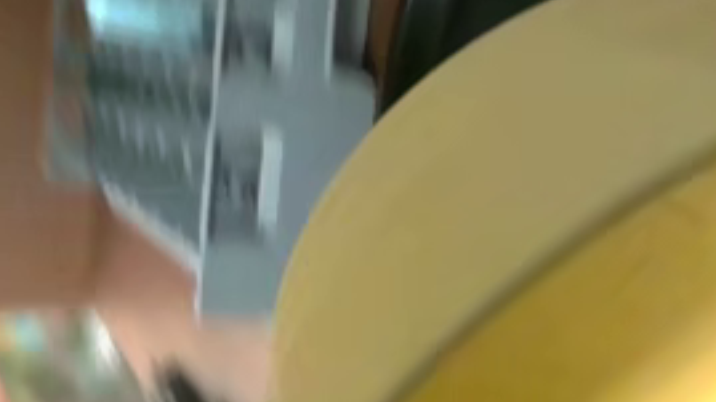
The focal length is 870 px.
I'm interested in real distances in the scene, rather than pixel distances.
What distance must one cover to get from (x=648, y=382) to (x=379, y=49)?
39.3cm

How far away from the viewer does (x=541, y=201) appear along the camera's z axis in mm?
70

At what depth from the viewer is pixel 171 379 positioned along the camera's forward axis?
2.846 ft

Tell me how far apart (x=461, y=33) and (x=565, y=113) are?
38.1 centimetres

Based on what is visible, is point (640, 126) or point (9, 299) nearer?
point (640, 126)

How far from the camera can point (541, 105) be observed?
3.23 inches

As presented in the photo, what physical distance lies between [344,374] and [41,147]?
40.30 inches

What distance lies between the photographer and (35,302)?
1.068 m

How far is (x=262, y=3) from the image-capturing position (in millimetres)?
499

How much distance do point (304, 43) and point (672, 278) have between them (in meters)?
0.386

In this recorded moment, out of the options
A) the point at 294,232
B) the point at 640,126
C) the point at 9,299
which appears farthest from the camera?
the point at 9,299

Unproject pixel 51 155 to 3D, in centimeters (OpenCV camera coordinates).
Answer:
(-37.7, -5.5, 102.6)

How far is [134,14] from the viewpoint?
672 mm

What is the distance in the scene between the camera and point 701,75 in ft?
0.232

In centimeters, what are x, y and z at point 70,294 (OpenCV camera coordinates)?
(-37.1, 12.0, 108.6)

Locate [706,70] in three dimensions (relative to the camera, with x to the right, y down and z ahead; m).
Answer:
(0.027, -0.010, 0.071)

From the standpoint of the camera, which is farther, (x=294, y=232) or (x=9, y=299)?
(x=9, y=299)

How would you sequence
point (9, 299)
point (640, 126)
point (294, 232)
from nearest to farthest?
point (640, 126), point (294, 232), point (9, 299)

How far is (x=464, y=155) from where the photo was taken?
0.086 m

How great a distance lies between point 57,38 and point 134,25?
0.312 metres

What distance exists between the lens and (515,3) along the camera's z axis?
16.25 inches

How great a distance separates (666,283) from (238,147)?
38.0 centimetres
